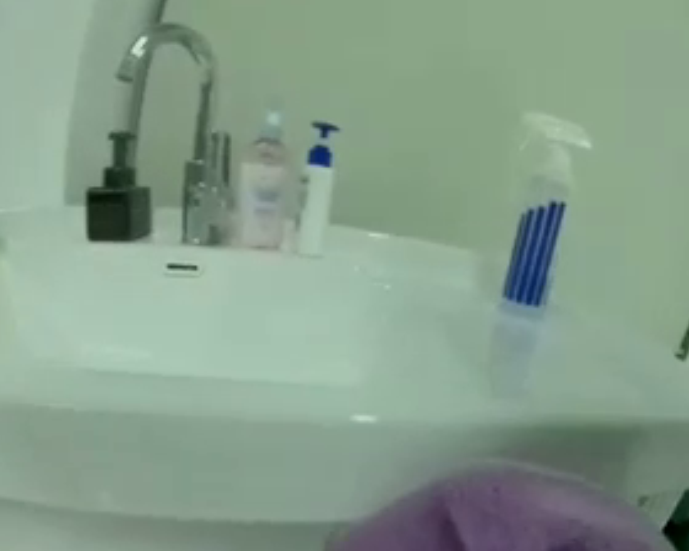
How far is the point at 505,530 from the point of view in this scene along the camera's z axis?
7.5 cm

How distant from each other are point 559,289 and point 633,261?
25.3cm

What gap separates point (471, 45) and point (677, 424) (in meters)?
0.852

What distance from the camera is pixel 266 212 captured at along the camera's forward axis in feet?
1.796

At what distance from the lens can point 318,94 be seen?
77.6 centimetres

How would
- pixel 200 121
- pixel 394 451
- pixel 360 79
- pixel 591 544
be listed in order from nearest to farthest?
1. pixel 591 544
2. pixel 394 451
3. pixel 200 121
4. pixel 360 79

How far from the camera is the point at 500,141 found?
0.783 m

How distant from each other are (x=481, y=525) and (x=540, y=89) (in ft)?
3.028

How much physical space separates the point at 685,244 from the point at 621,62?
0.559 meters

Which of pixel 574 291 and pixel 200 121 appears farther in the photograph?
pixel 574 291

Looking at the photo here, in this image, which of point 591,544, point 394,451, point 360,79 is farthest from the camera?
point 360,79

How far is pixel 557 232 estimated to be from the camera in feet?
1.351

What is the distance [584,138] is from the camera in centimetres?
40.2

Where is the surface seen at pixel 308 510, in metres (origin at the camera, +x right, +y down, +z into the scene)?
(-0.020, 0.087, 0.131)

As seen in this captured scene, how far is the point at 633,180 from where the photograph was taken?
2.583ft

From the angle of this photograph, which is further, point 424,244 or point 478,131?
point 478,131

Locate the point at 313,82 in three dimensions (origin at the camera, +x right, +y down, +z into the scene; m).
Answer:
(-0.077, -0.377, 0.771)

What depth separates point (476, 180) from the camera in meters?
0.799

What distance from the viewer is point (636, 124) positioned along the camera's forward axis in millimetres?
760

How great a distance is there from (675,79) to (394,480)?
3.921ft

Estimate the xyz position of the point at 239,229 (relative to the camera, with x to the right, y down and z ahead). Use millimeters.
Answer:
(-142, -63, 554)

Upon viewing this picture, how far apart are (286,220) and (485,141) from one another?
0.487 m

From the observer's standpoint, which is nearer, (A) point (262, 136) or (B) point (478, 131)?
(A) point (262, 136)
